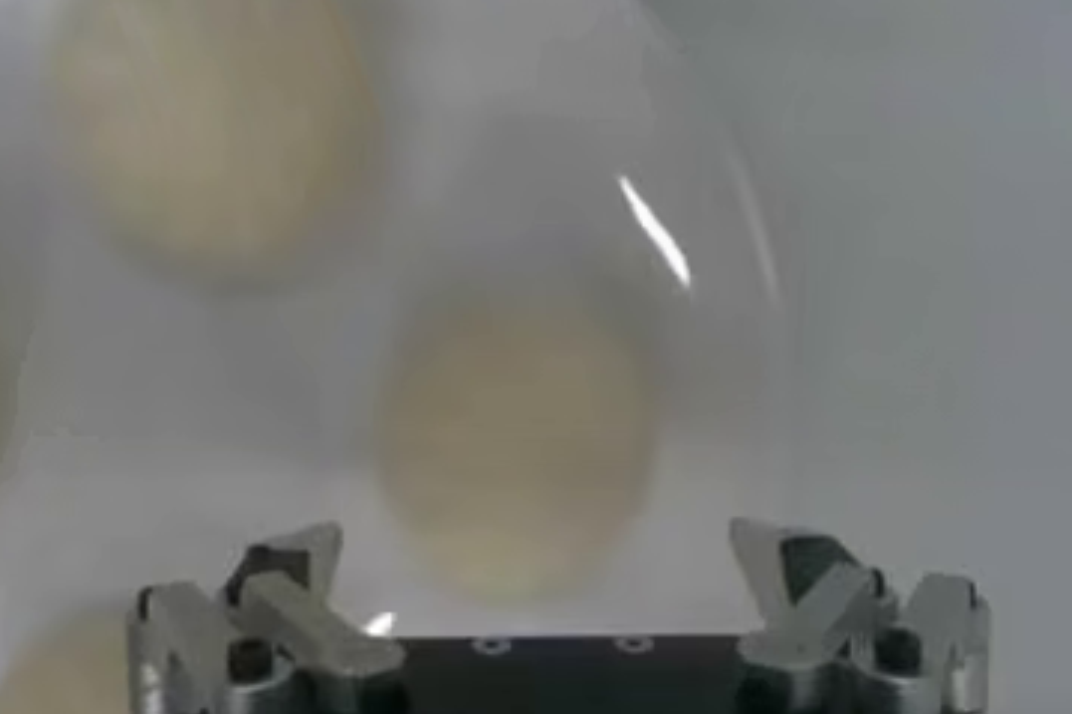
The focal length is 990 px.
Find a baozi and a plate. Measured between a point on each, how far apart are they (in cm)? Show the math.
Baozi: pixel (515, 437), depth: about 27.8 cm
Plate: pixel (697, 198), depth: about 27.9 cm
Difference across the image: about 8.4 cm
Depth difference = 27.9 - 27.8 = 0.1 cm
Straight-line distance = sqrt(difference across the image^2 + depth difference^2) = sqrt(8.4^2 + 0.1^2) = 8.4 cm
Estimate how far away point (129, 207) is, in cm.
24.7
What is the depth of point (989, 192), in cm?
32.8
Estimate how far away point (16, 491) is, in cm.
24.2
